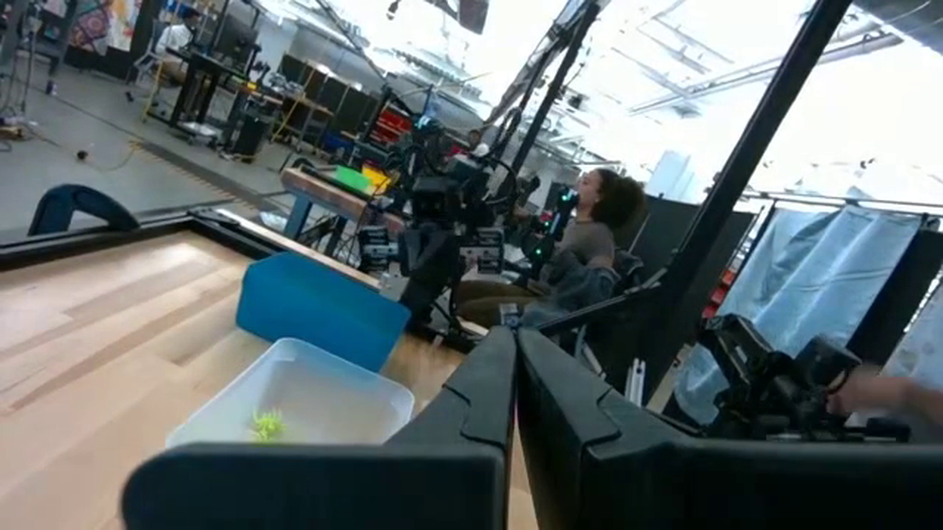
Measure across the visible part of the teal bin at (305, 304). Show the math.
Physical size ≈ 17.7 cm
Edge pixels: (243, 282), (396, 340)
Apparent size = sqrt((396 - 243)^2 + (340 - 282)^2) = 164 px
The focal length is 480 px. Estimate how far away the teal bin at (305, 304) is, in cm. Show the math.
Depth = focal length * physical size / apparent size = 480 * 17.7 / 164 = 51.8 cm
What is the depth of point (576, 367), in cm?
8.2
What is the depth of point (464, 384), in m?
0.07
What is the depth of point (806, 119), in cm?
335.0
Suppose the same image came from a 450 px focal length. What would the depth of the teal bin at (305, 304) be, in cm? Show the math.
Depth = focal length * physical size / apparent size = 450 * 17.7 / 164 = 48.6 cm
